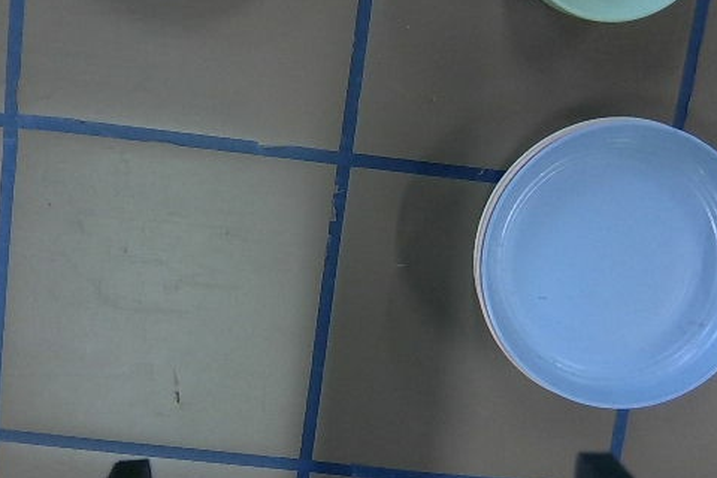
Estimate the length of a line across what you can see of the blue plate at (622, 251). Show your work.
Actual size: about 21.0 cm
Edge pixels: (620, 118), (620, 407)
Size in the image = 407 - 118 = 289 px
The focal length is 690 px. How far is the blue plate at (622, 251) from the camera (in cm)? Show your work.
Distance from the camera = focal length * actual size / size in the image = 690 * 21.0 / 289 = 50.1 cm
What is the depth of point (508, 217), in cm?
50.7
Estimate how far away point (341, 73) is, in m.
0.502
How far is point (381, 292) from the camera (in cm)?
52.4
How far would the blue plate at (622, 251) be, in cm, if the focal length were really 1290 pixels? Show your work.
Distance from the camera = focal length * actual size / size in the image = 1290 * 21.0 / 289 = 93.7 cm
